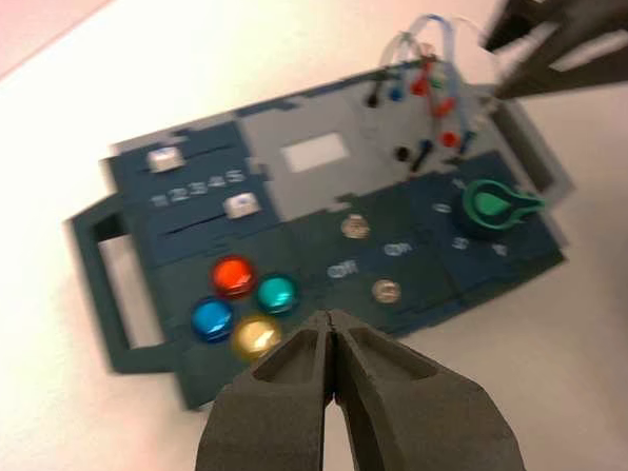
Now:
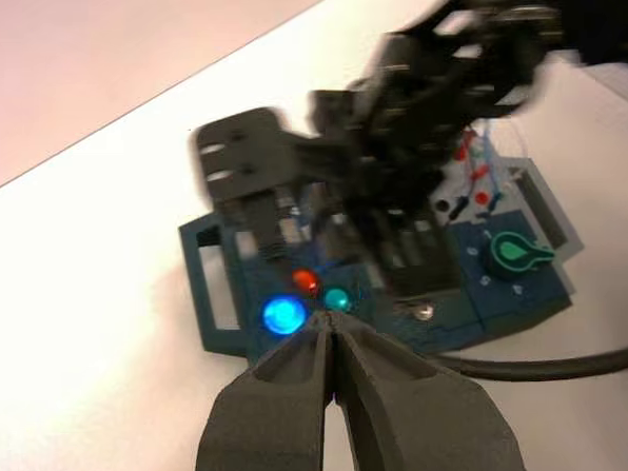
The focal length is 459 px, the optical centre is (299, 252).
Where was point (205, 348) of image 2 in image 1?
[119, 371]
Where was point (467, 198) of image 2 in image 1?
[431, 142]
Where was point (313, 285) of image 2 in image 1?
[247, 276]
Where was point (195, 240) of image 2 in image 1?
[91, 234]
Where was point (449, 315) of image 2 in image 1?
[419, 293]
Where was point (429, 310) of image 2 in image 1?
[394, 290]
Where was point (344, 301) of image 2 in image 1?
[286, 293]
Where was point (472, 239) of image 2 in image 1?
[440, 193]
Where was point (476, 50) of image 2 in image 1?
out of view
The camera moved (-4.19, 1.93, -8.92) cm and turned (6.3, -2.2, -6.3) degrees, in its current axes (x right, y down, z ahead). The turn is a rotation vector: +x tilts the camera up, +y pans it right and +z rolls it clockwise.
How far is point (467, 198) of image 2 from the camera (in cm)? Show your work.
Match in image 1: (431, 142)
Lens distortion: small
Corrected for the turn = (431, 142) rotated by (-6.3, 2.2, 6.3) degrees = (456, 209)
Parallax in x = 456 - 467 = -11 px
Pixels from centre = 456 - 299 = 157 px
Depth = (focal length * move right - pixels from centre * move ahead) / parallax = (459 * (-4.19) - 157 * (-8.92)) / (-11) = (-1923.21 - (-1400.44)) / (-11) = -522.77 / (-11) = 47.5 cm
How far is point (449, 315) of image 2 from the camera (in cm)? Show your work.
Match in image 1: (419, 293)
Lens distortion: small
Corrected for the turn = (419, 293) rotated by (-6.3, 2.2, 6.3) degrees = (432, 360)
Parallax in y = 360 - 315 = 45 px
Pixels from centre = 360 - 252 = 108 px
Depth = (focal length * move down - pixels from centre * move ahead) / parallax = (459 * 1.93 - 108 * (-8.92)) / 45 = (885.87 - (-963.36)) / 45 = 1849.23 / 45 = 41.1 cm
